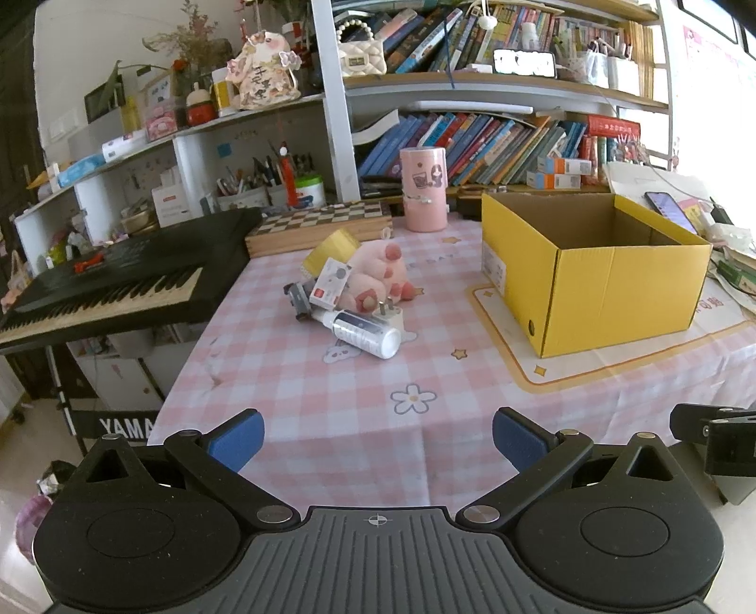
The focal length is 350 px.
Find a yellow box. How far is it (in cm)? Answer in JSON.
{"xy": [331, 248], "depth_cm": 44.3}
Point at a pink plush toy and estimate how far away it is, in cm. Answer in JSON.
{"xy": [373, 272], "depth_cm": 41.5}
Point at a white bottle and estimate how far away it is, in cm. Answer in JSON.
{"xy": [366, 333], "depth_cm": 35.7}
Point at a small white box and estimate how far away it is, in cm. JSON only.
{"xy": [331, 284], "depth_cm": 39.6}
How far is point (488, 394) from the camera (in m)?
0.31
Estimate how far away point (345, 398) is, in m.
0.32
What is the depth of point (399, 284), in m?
0.44
